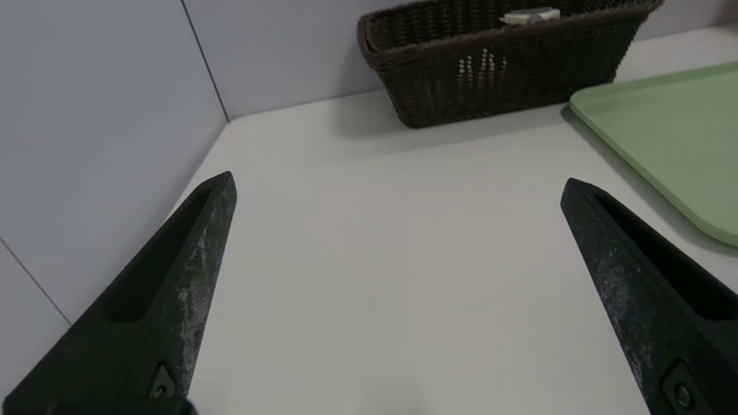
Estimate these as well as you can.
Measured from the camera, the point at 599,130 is 39.7 centimetres away.
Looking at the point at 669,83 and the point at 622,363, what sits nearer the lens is the point at 622,363.
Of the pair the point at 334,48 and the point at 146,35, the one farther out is the point at 334,48.
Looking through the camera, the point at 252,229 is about 39.4 centimetres away.
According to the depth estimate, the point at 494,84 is 46.0 centimetres from the camera.
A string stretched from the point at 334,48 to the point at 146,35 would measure 24.0 centimetres.
